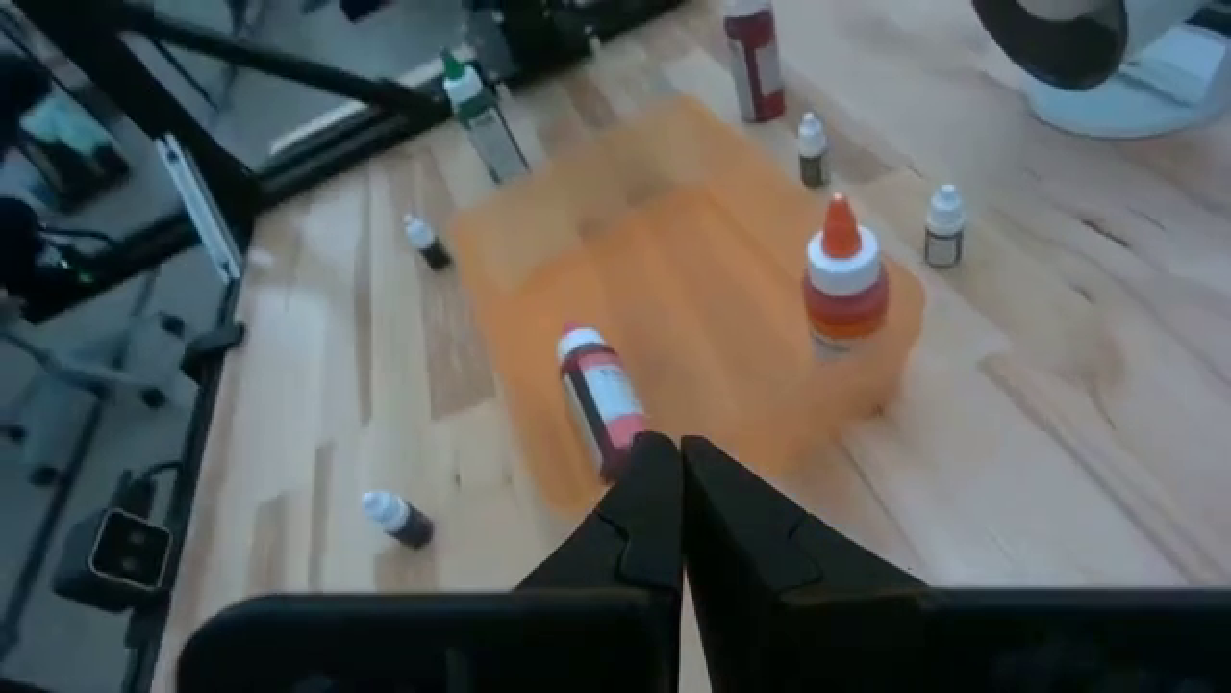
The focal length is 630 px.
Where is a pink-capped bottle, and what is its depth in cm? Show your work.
Pixel: (608, 414)
Endpoints: (573, 412), (630, 385)
Apparent span = √((630 − 573)² + (412 − 385)²) = 63 px
Actual span ≈ 3.4 cm
Depth = focal length × actual span / apparent span = 630 × 3.4 / 63 = 34.0 cm
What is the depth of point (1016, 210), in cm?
35.3
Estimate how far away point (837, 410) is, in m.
0.295
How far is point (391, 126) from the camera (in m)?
0.674
